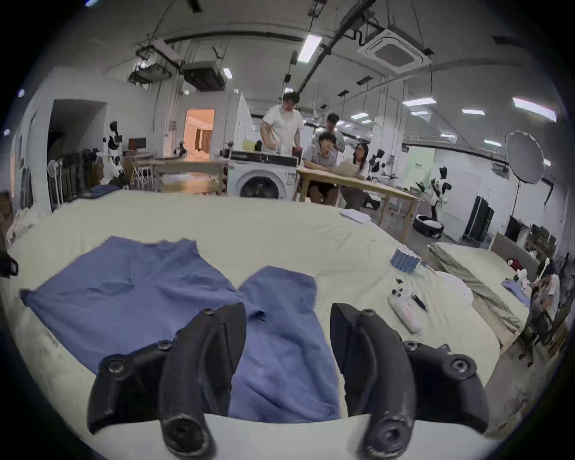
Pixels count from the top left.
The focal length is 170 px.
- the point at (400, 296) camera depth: 12 in
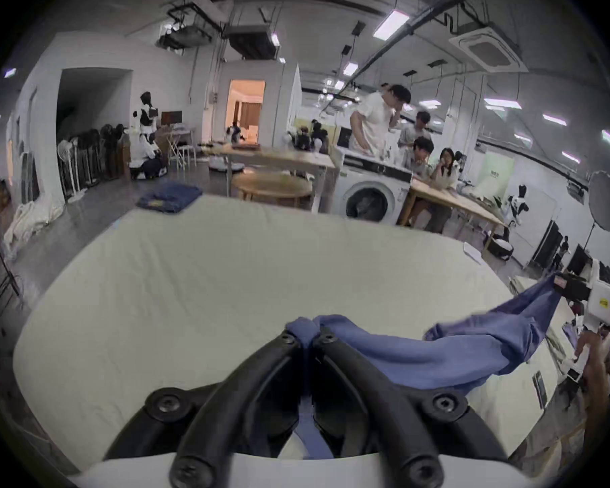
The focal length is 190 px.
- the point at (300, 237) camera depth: 28 in
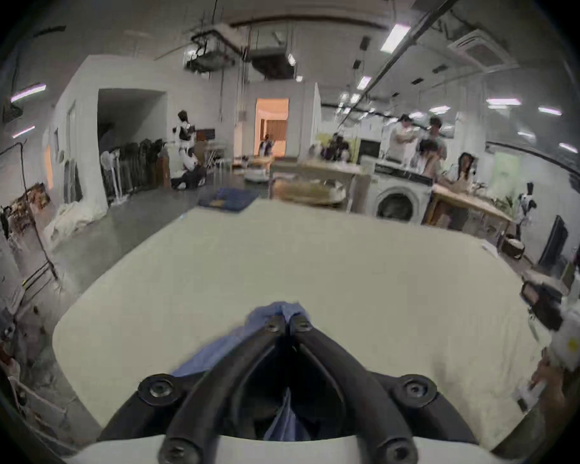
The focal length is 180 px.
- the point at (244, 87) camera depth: 185 in
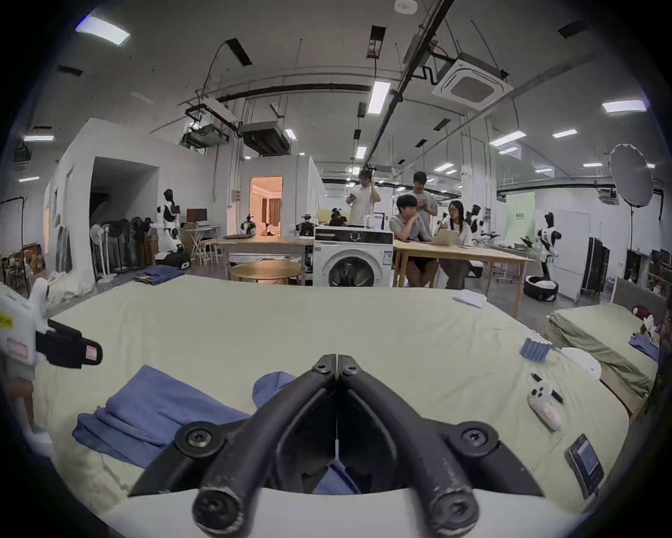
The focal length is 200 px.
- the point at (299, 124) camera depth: 262 in
